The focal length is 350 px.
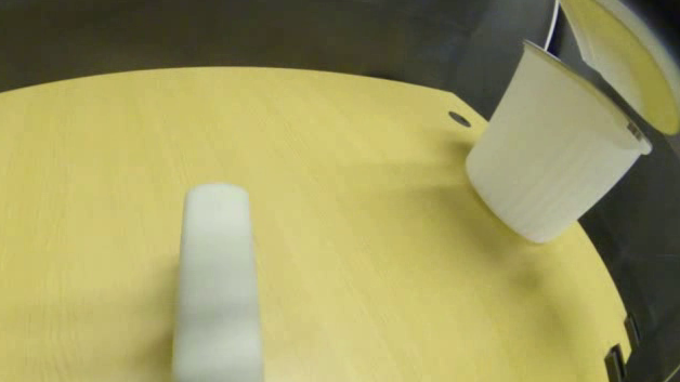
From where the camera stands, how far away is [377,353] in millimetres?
265

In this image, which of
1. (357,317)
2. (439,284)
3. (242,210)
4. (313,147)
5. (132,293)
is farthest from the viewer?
(313,147)

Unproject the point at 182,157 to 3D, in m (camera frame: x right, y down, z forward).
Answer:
(-0.169, -0.047, 0.352)

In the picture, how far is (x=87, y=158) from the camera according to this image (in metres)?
0.301

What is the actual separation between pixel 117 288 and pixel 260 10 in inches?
20.00

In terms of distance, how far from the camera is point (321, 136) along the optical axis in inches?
18.88

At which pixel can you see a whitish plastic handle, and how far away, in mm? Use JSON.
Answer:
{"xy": [218, 308], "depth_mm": 122}

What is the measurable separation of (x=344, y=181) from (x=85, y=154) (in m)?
0.304

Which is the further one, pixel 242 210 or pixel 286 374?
pixel 286 374

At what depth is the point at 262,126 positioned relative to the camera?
0.451 m

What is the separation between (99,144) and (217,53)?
0.290 m

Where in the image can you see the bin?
(545, 153)

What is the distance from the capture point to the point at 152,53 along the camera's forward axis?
1.474 feet

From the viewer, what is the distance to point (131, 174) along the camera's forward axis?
30.7 cm

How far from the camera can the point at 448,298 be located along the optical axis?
346 millimetres

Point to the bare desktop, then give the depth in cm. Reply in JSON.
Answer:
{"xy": [9, 287], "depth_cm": 16.8}

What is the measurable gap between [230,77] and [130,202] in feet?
1.128

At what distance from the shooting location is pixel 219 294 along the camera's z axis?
0.416 feet

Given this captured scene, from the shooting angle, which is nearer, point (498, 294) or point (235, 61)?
point (498, 294)

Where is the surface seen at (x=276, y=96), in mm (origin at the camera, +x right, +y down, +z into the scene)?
(-89, -171, 528)
